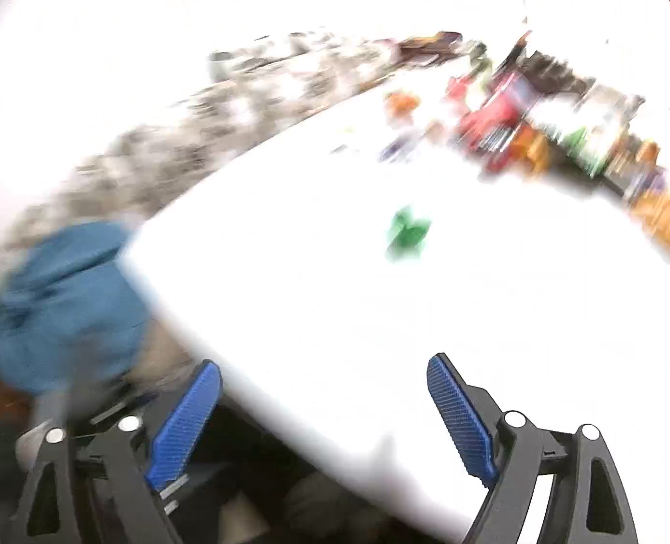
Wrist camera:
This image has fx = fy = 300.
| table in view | Yes |
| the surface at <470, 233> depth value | 238 mm |
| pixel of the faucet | Faucet not found |
